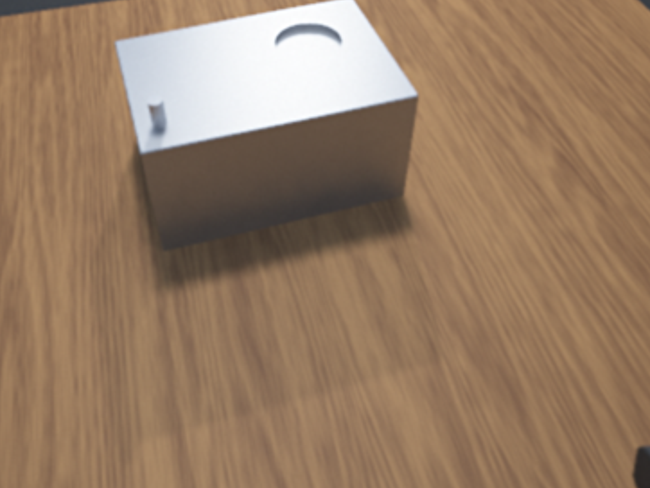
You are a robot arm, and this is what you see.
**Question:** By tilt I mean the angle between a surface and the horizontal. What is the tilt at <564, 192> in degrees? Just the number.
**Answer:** 0

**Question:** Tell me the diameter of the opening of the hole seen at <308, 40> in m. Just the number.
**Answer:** 0.031

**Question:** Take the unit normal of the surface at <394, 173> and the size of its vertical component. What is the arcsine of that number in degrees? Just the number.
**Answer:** 0

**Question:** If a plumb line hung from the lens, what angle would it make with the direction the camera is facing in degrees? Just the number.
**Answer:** 41

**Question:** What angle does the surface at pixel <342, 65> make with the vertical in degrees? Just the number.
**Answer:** 89

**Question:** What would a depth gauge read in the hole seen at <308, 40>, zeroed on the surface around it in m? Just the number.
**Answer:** 0.004

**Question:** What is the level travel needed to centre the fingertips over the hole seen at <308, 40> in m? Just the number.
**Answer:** 0.233

